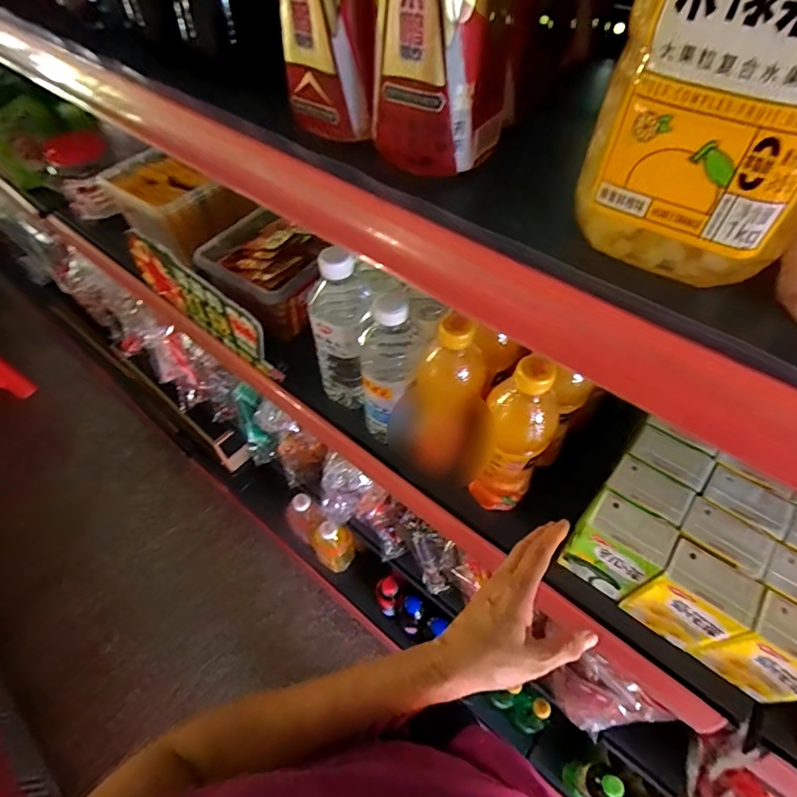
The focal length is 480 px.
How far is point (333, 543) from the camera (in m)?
1.161
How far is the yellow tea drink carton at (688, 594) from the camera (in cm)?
41.1
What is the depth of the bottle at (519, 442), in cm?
44.1
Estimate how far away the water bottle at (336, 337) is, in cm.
53.0
